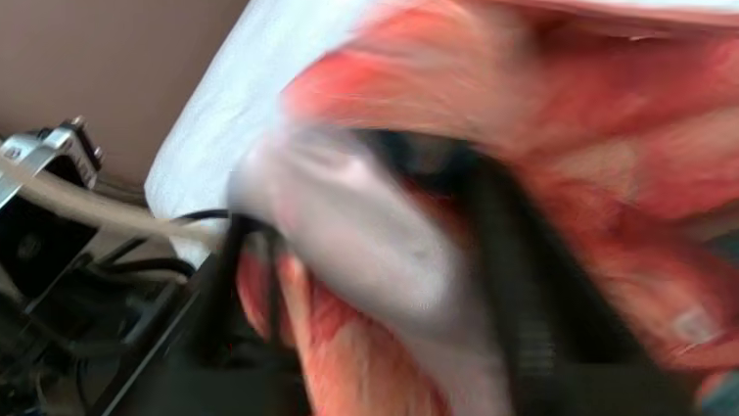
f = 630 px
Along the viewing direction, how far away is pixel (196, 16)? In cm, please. 154.7
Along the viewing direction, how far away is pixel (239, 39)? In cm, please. 86.2
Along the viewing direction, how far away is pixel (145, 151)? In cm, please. 160.8
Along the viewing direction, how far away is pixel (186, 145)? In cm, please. 85.6
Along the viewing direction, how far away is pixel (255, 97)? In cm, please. 80.9
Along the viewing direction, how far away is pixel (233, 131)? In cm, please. 81.4
